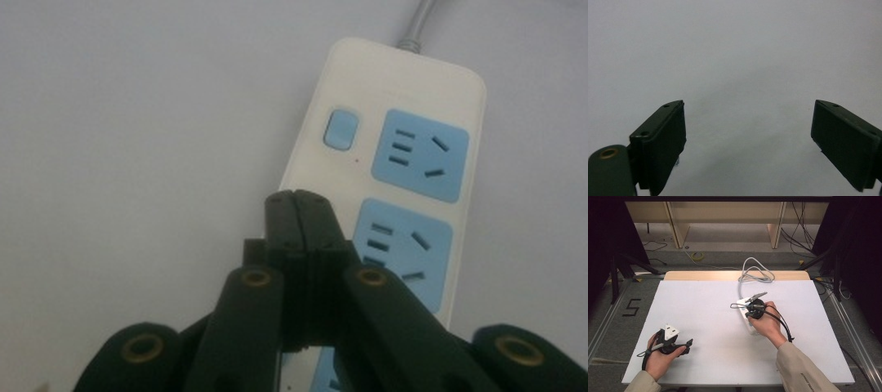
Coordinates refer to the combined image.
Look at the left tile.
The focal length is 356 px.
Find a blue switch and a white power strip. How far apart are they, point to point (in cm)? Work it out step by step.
Blue switch: pixel (340, 129), depth: about 14.5 cm
White power strip: pixel (374, 164), depth: about 13.9 cm
Offset in the image plane: about 1.9 cm
Depth offset = 14.5 - 13.9 = 0.6 cm
Total distance = sqrt(offset in the image plane^2 + depth offset^2) = sqrt(1.9^2 + 0.6^2) = 2.0 cm
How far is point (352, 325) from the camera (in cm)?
6.6
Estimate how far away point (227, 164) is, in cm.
17.1
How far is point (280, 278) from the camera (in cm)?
7.1
